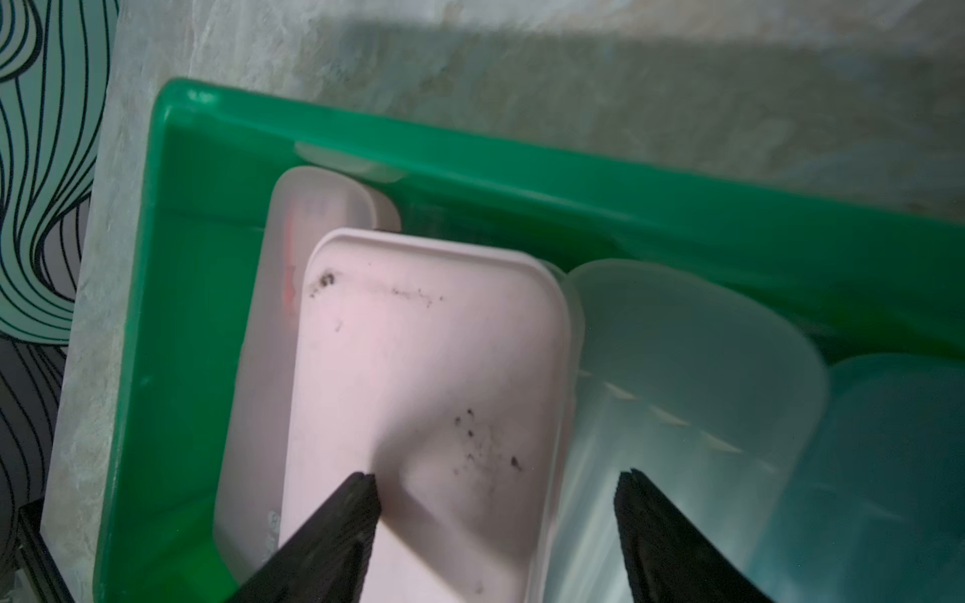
range to the storage box at pixel (156, 313) from gripper tips (cm): 17.1
left-right and up-down from the gripper's centerline to the pink pencil case at pixel (427, 366) (cm): left by 1.6, up by 3.2
the pink pencil case at pixel (427, 366) camera distance (cm): 9.1
